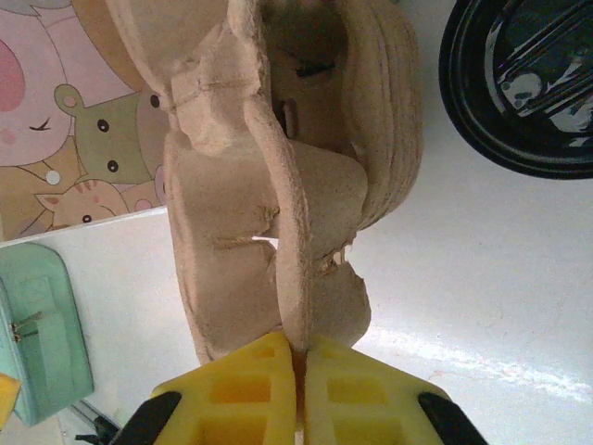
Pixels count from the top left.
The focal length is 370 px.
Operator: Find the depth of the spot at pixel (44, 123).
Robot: 14.0 centimeters.
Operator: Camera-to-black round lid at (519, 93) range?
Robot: 14.3 centimeters.
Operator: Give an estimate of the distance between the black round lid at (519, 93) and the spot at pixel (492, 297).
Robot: 10.4 centimeters.
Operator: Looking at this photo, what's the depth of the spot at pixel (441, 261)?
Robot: 20.4 centimeters.
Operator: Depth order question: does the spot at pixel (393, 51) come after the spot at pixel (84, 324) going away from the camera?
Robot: No.
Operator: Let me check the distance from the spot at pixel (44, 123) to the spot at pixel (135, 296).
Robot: 32.9 centimeters.
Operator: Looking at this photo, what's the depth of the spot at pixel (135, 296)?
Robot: 43.0 centimeters.
